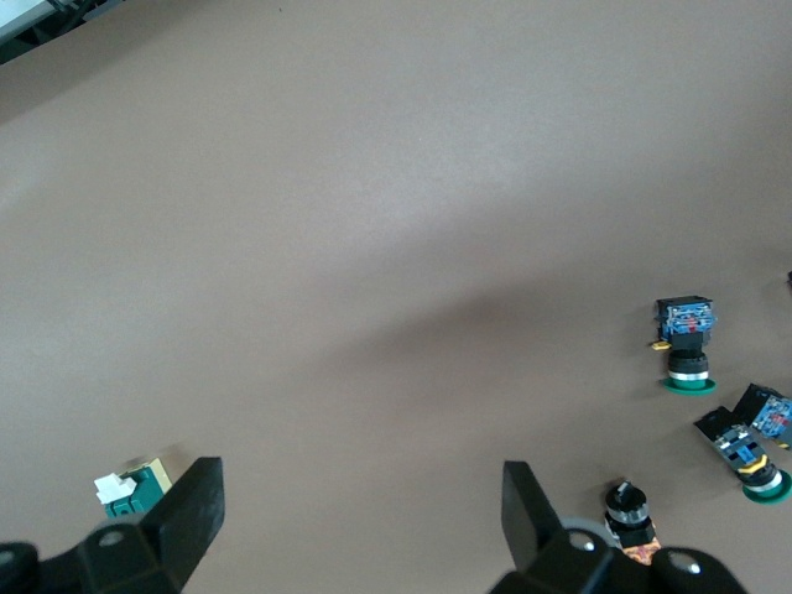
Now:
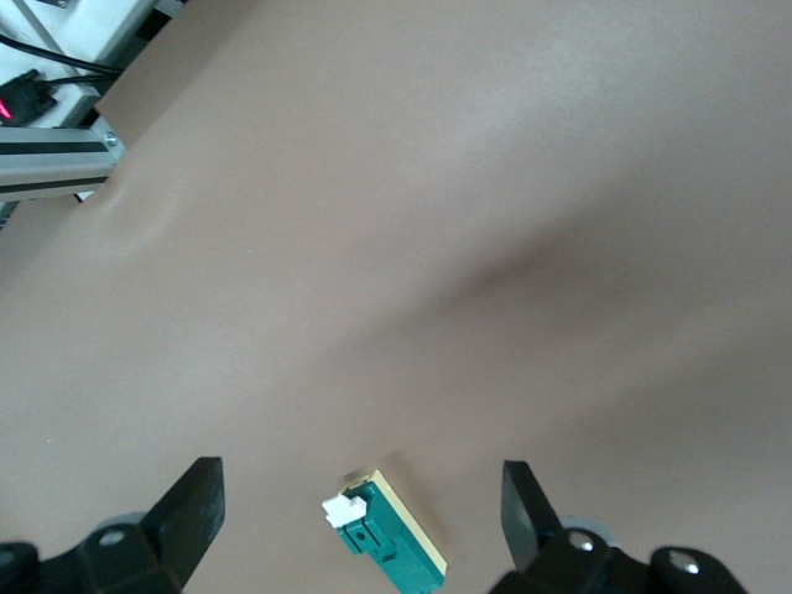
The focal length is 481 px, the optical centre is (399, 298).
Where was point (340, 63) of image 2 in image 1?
[180, 122]
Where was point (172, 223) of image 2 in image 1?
[8, 211]
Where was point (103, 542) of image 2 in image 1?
on the gripper
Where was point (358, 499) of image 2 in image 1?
[129, 479]
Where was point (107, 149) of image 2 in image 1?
out of view
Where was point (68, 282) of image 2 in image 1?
out of view
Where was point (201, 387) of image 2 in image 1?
[4, 363]
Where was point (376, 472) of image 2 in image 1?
[156, 460]
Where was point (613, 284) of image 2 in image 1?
[356, 333]
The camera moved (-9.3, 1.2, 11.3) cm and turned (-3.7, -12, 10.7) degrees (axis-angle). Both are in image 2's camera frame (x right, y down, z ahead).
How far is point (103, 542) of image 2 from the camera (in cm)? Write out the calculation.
In image 1: it moves with the camera, so can't triangulate
Depth by eye ≈ 10.3 cm
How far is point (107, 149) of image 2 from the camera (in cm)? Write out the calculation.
In image 1: out of view, so can't triangulate
Depth by eye ≈ 41.6 cm
